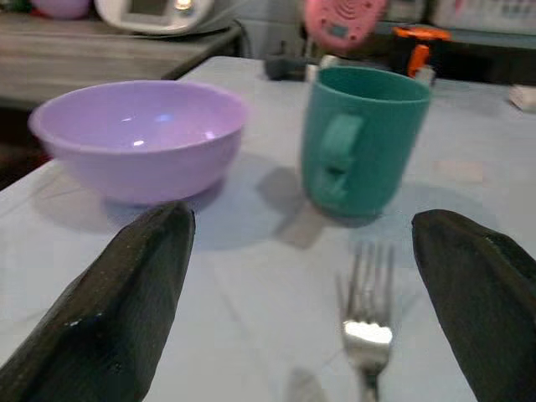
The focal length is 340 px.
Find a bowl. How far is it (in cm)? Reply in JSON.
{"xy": [147, 142], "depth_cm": 29.7}
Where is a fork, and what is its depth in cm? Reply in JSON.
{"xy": [367, 334], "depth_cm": 17.0}
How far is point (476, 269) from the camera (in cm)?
7.3
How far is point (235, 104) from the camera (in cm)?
26.9
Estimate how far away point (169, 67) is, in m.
0.563
